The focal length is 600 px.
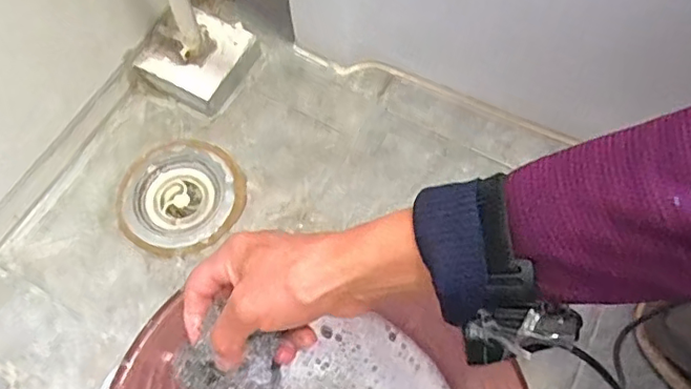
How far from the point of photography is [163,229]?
0.635 metres

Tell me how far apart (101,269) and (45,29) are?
0.775 ft

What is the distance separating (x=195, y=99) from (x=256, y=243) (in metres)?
0.331

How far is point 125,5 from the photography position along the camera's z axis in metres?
0.645

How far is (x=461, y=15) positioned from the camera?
63.4cm

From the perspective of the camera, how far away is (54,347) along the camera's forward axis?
57.4cm

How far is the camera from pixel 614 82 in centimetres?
60.9

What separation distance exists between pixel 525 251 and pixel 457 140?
35.6cm

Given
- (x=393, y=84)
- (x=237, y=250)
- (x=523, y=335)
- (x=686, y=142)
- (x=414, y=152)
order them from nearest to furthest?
(x=686, y=142)
(x=523, y=335)
(x=237, y=250)
(x=414, y=152)
(x=393, y=84)

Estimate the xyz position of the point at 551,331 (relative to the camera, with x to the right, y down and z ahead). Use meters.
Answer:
(0.123, 0.081, 0.356)

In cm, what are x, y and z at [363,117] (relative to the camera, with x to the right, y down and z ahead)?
(2.1, -8.9, 69.5)

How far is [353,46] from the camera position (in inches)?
27.70

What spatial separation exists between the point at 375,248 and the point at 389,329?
23.1cm

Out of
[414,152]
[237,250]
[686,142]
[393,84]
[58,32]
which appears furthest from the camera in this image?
[393,84]

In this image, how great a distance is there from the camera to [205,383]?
1.350 feet

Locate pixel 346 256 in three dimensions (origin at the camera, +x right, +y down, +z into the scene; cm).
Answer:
(0.0, 3.7, 35.8)

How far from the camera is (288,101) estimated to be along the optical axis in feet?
2.296

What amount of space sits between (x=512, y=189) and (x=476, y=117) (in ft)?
1.250

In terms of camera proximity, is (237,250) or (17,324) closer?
(237,250)

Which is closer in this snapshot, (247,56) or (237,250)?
(237,250)

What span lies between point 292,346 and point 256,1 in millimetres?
495

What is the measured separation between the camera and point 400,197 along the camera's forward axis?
62.7 centimetres

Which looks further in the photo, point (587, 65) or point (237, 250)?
point (587, 65)
